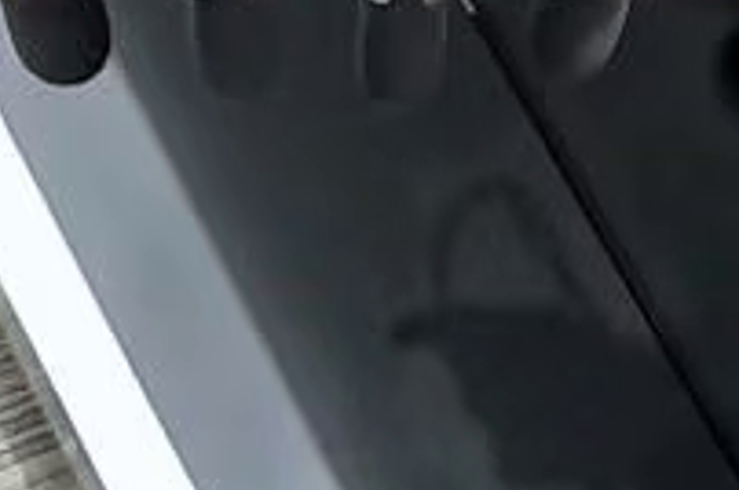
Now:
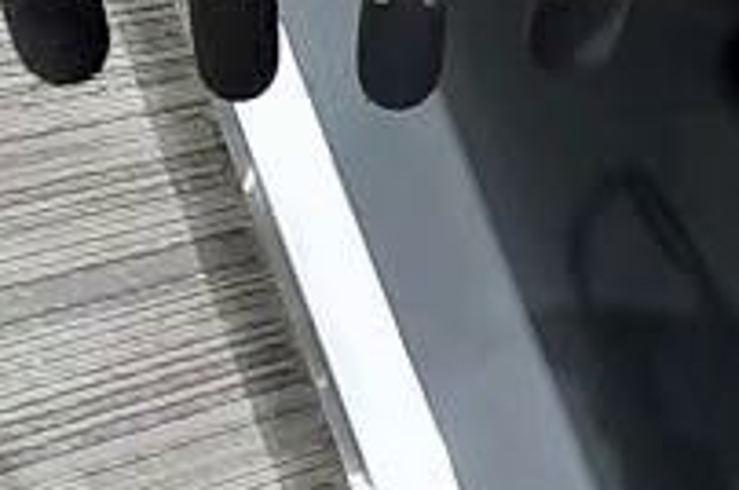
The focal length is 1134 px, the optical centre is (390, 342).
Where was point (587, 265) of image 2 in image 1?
[330, 299]
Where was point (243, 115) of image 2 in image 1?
out of view
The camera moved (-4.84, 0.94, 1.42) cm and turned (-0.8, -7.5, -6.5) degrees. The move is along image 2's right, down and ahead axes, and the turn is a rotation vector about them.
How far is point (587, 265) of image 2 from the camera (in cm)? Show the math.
Match in image 1: (330, 299)
Lens distortion: small
With the camera's turn undone = (330, 299) rotated by (0.8, 7.5, 6.5) degrees = (485, 285)
Disparity in x = 485 - 587 = -102 px
Pixels from centre = 485 - 390 = 95 px
Depth = (focal length × move right - pixels from centre × move ahead) / disparity = (1134 × (-4.84) - 95 × 1.42) / (-102) = (-5488.56 - 134.9) / (-102) = -5623.46 / (-102) = 55.1 cm
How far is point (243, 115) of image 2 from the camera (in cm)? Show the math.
Match in image 1: out of view, so can't triangulate
Estimated depth ≈ 51.8 cm
